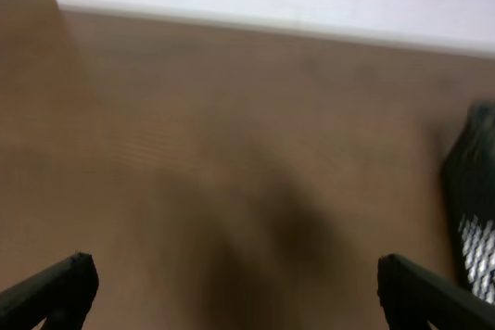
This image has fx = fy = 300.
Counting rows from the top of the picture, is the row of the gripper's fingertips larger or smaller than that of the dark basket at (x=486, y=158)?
larger
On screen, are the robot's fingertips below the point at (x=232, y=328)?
no
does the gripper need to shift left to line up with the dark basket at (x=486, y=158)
no
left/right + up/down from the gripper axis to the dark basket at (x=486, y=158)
right 21.7 centimeters, down 3.6 centimeters
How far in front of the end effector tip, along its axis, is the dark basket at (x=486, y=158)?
15.9 centimeters
